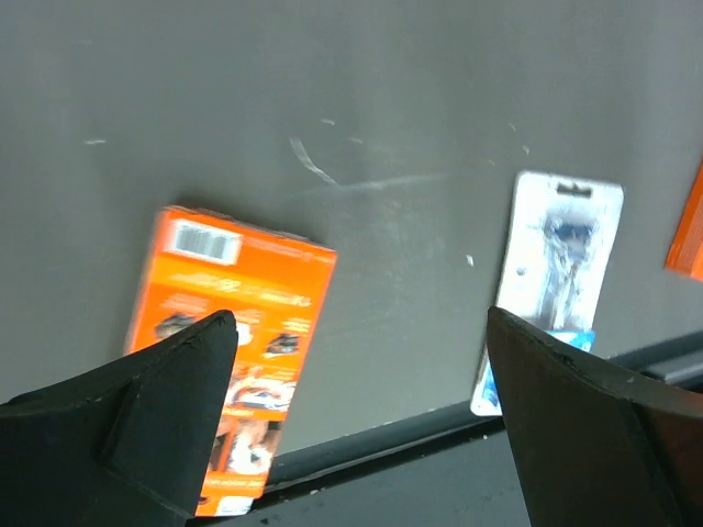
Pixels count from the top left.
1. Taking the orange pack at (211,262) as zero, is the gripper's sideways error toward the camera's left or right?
right
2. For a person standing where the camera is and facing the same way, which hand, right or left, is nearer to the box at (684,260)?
right
